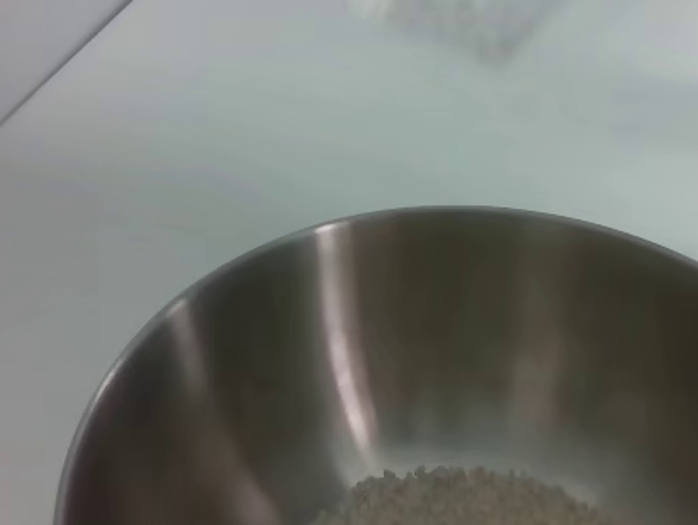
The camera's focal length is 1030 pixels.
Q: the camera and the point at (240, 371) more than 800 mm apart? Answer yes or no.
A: no
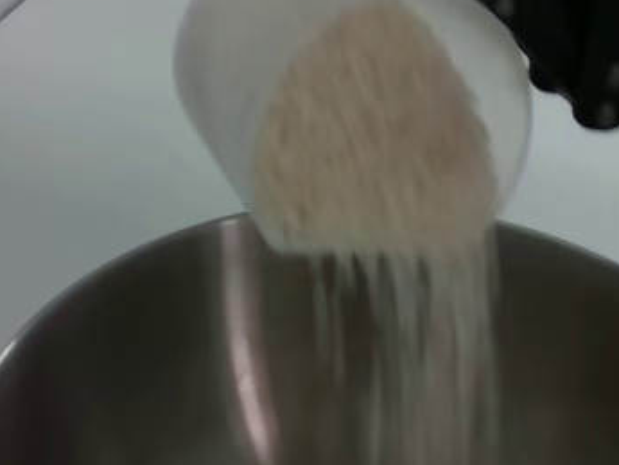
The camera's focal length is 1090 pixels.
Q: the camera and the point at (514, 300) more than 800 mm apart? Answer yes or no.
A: no
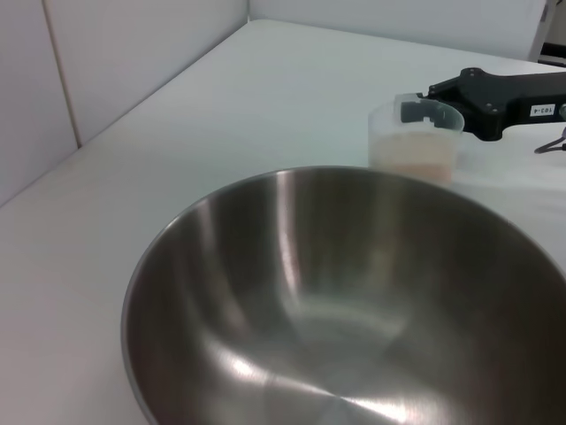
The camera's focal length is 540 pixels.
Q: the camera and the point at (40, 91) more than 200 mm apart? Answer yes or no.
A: yes
